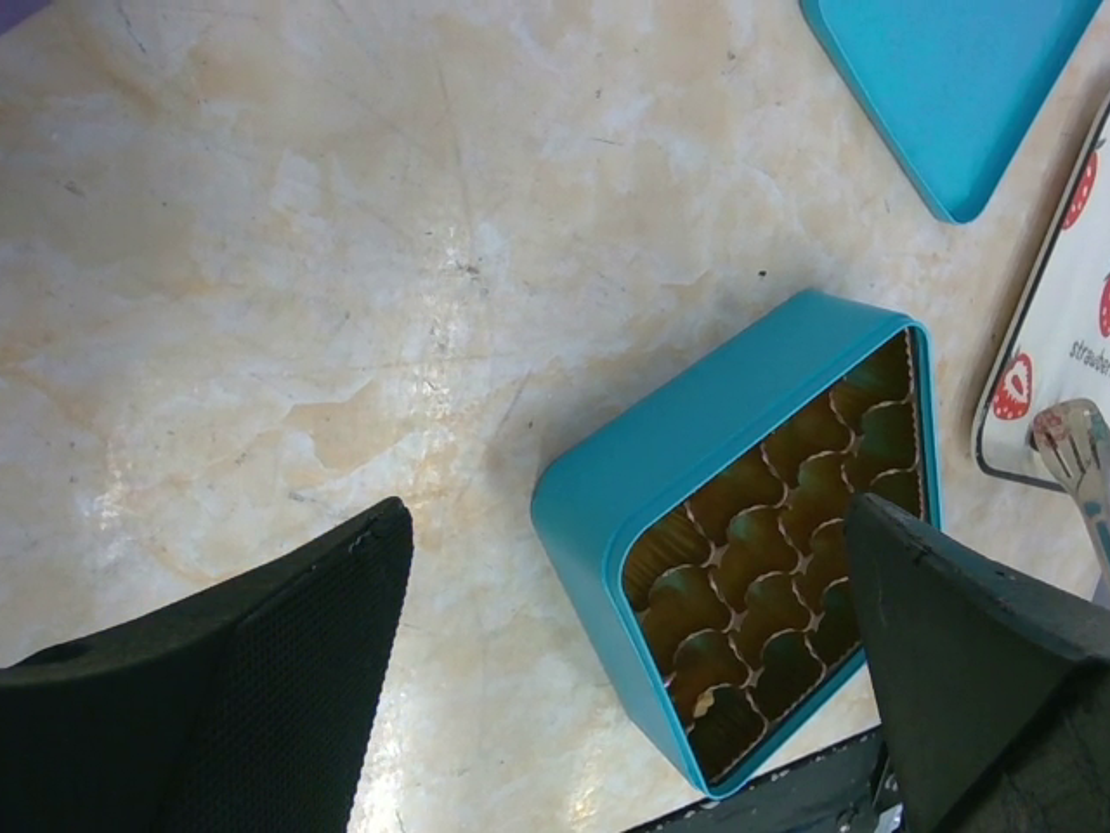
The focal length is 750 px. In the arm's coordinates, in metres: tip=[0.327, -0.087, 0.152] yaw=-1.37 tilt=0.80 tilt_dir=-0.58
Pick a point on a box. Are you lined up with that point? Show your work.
Box: pixel (689, 504)
Going straight down, the gripper lands at: (391, 366)
Error right in the picture ≈ 0.099 m
Error up in the picture ≈ -0.063 m
Picture right, in the arm's axes = (cos(yaw), sin(yaw)) = (cos(-1.37), sin(-1.37)) = (0.199, -0.980)
Picture up, in the arm's axes = (-sin(yaw), cos(yaw)) = (0.980, 0.199)
Move = error right · picture right + error up · picture up = 0.099 · (0.199, -0.980) + (-0.063) · (0.980, 0.199) = (-0.042, -0.110) m
Target = tip + move = (0.327, -0.087) + (-0.042, -0.110) = (0.285, -0.197) m
Distance to move = √((-0.042)² + (-0.110)²) = 0.118 m
Lined up (within 0.02 m)? 0.118 ≥ 0.02, so no
